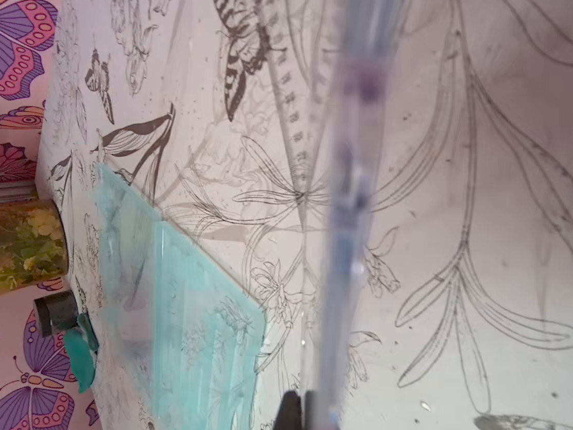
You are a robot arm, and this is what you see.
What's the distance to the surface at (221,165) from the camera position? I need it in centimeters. 25.1 centimeters, roughly.
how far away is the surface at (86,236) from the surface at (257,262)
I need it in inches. I'd say 17.1 inches.
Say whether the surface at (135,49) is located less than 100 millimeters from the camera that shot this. No.
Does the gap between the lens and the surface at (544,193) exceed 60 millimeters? Yes.
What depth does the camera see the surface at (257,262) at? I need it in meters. The camera is 0.238 meters from the surface at (257,262).
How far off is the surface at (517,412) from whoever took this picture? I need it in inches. I'd estimate 5.0 inches.
